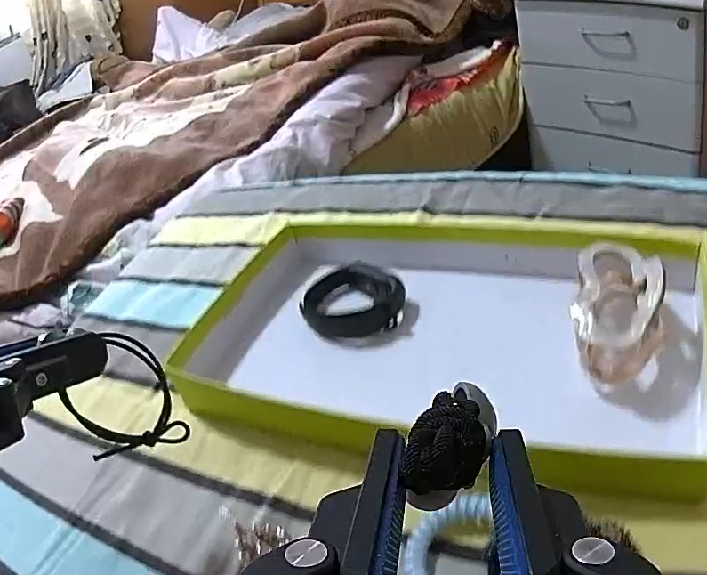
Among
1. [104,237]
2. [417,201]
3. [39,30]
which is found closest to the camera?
[417,201]

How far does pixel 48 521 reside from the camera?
0.26 m

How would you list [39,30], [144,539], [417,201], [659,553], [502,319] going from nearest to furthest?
[659,553], [144,539], [502,319], [417,201], [39,30]

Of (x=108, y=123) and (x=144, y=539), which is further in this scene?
(x=108, y=123)

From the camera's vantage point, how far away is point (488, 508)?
196mm

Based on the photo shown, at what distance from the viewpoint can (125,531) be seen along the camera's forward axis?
24.7 centimetres

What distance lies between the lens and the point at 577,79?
0.95 meters

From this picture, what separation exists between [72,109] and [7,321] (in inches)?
58.93

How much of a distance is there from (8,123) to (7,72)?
1.183 feet

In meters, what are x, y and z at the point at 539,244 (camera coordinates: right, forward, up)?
(0.110, 0.312, 0.026)

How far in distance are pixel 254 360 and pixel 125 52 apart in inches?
108.31

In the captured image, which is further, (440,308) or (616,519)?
(440,308)

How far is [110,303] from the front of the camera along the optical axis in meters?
0.44

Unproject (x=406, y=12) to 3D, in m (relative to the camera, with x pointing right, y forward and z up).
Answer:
(0.098, 1.097, 0.607)

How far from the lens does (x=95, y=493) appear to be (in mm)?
271

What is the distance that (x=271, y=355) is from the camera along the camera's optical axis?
1.062 feet

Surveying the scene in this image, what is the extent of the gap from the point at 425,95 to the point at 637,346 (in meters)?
0.87

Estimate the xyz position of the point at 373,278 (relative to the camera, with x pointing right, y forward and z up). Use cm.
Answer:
(1.2, 33.3, 0.6)

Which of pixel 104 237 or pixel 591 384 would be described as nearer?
pixel 591 384

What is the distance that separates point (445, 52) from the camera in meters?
1.09

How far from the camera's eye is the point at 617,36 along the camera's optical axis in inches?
33.01

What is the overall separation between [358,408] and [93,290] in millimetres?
492

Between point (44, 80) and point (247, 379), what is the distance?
2.70 metres
